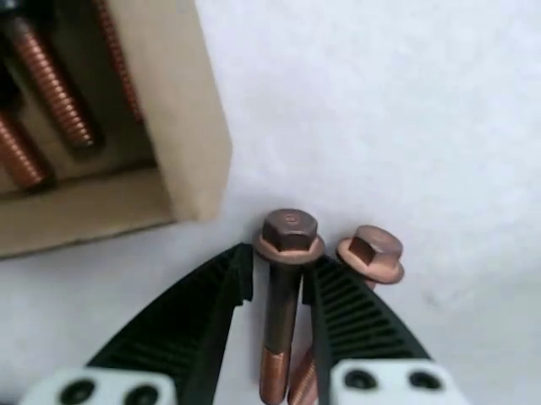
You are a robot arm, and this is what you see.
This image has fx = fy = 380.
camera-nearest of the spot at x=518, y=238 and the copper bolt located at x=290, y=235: copper bolt located at x=290, y=235
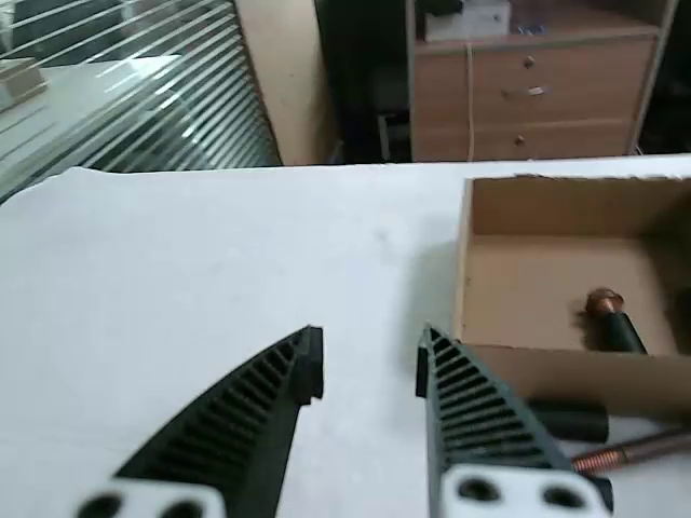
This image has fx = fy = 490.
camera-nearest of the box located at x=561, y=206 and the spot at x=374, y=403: spot at x=374, y=403
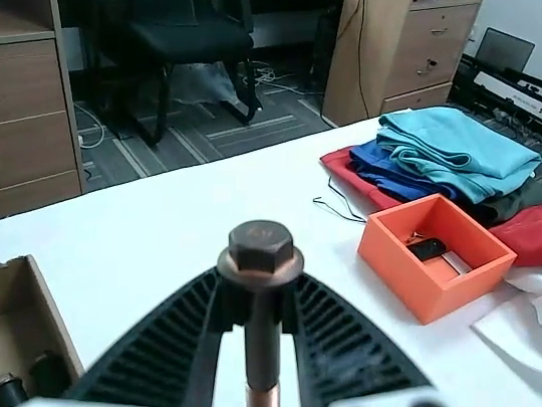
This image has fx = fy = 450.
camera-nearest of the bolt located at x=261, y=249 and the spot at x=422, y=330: bolt located at x=261, y=249
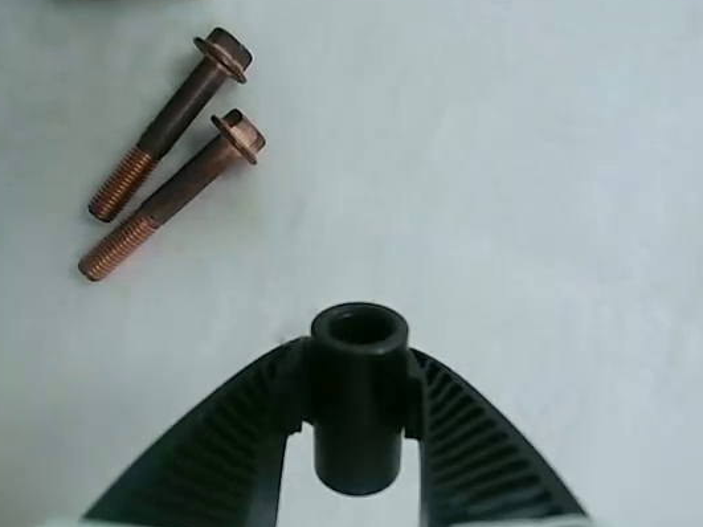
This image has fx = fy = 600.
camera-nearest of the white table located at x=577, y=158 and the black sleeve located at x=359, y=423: black sleeve
